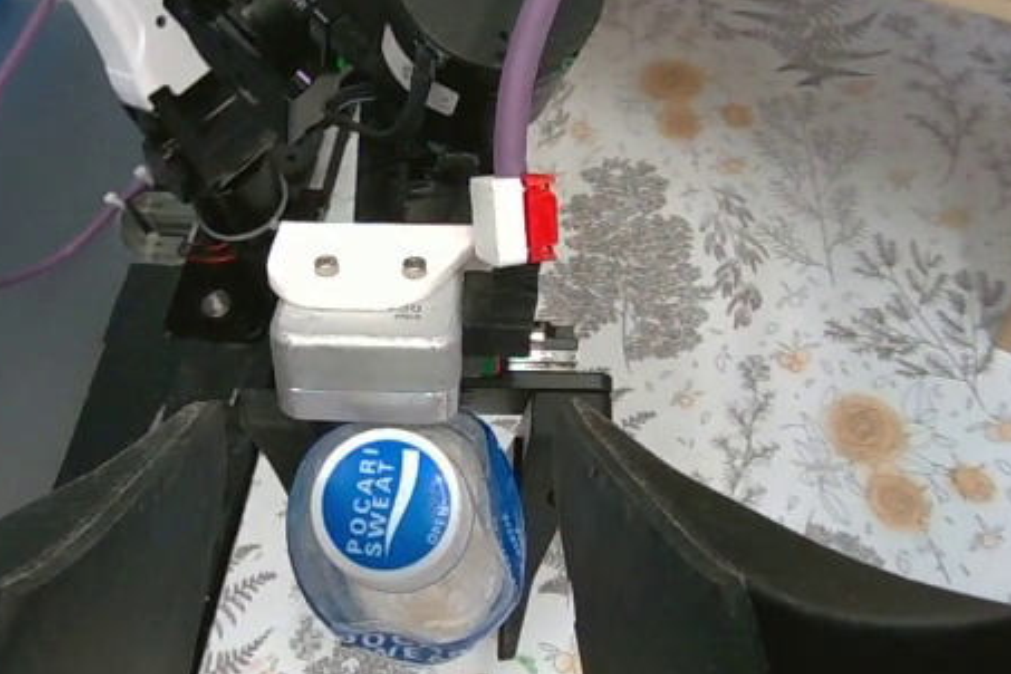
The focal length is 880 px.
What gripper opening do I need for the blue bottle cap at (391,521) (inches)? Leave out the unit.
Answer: 1.1
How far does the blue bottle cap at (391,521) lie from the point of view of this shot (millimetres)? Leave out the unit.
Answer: 160
